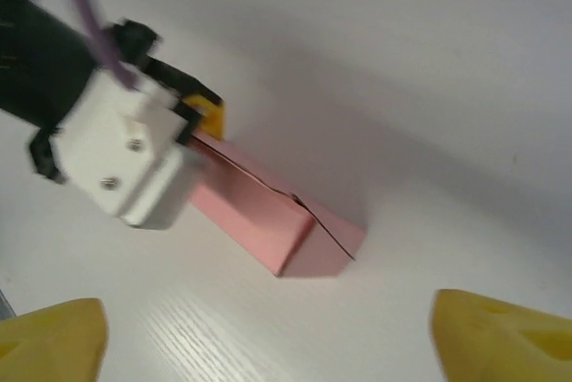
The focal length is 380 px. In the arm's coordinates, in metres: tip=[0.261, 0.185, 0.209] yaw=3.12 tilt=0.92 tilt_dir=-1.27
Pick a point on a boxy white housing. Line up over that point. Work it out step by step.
Boxy white housing: pixel (130, 158)
Where the gripper would land: (375, 317)
Error right in the image ≈ -0.069 m
Error up in the image ≈ 0.061 m
Image right, in the arm's axes = (cos(yaw), sin(yaw)) = (cos(3.12), sin(3.12)) = (-1.000, 0.022)
Image up, in the arm's axes = (-sin(yaw), cos(yaw)) = (-0.022, -1.000)
Move = error right × image right + error up × image up = -0.069 × (-1.000, 0.022) + 0.061 × (-0.022, -1.000) = (0.068, -0.063) m
Target = tip + move = (0.261, 0.185) + (0.068, -0.063) = (0.329, 0.122) m
Distance to move = √(0.068² + (-0.063)²) = 0.093 m
Lined up before the move (within 0.02 m)? 0.093 ≥ 0.02, so no
